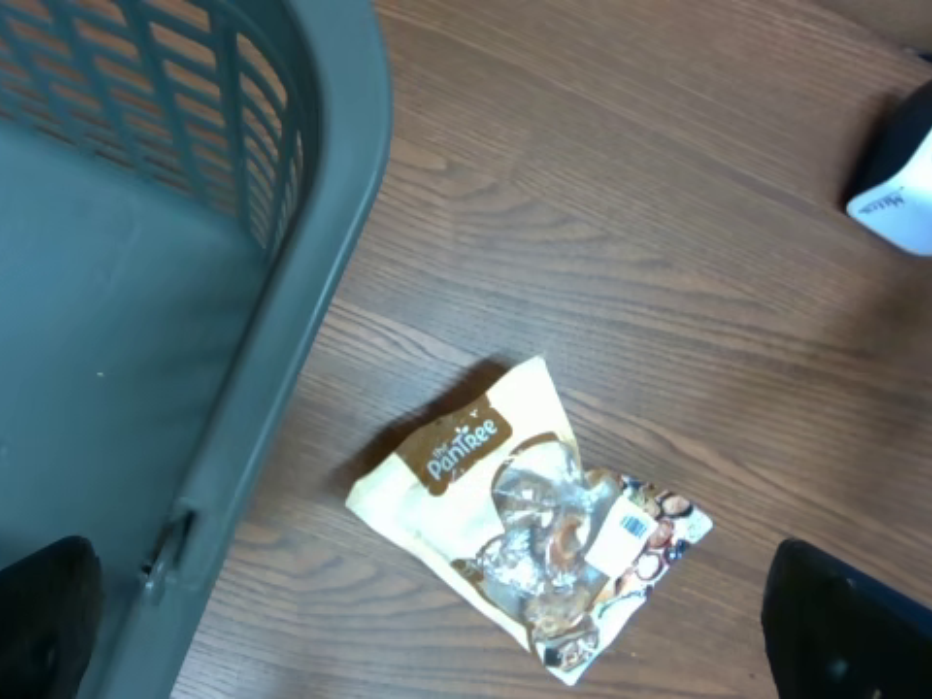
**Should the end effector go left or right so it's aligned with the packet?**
It's right for the packet.

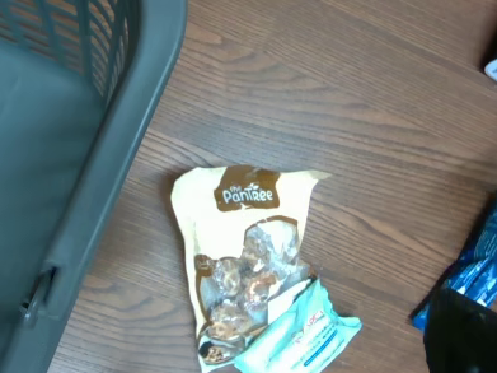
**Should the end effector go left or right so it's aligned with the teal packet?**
It's right for the teal packet.

